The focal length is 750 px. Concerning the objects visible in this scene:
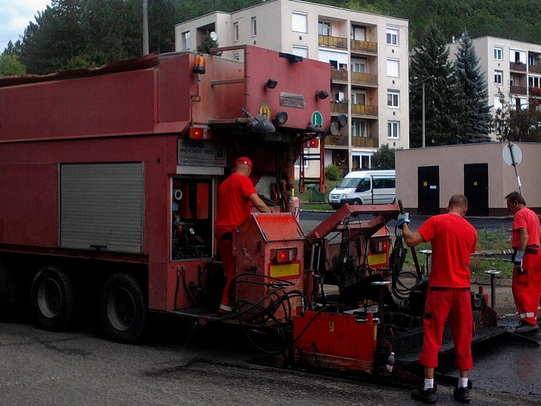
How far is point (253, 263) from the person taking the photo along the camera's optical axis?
7.95 meters

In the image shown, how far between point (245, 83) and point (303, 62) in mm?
1226

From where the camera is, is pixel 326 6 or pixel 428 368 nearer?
pixel 428 368

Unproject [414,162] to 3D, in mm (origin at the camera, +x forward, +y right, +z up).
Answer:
(37969, 7354, 2088)

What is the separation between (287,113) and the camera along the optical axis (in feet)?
29.8

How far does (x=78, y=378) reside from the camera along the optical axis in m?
7.29

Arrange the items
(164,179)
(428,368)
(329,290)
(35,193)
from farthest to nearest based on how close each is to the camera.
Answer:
1. (329,290)
2. (35,193)
3. (164,179)
4. (428,368)

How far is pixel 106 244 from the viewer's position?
903cm

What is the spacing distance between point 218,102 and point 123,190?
5.06ft

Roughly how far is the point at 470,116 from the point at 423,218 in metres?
33.4

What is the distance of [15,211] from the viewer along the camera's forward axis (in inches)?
404

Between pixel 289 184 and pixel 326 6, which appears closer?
pixel 289 184

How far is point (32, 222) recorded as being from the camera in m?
10.00

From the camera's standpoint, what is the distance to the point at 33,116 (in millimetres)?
9955

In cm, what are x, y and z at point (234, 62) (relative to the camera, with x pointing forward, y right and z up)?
(893, -43, 167)

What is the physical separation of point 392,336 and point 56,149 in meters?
5.03

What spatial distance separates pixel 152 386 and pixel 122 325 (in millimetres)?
2241

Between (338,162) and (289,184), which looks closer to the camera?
(289,184)

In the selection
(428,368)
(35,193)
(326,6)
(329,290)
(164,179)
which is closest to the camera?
(428,368)

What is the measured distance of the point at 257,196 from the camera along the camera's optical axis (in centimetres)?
822

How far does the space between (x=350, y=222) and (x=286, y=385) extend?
230cm

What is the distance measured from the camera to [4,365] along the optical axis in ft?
25.7

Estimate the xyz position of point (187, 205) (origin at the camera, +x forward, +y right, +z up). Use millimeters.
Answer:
(8976, -999, -28)
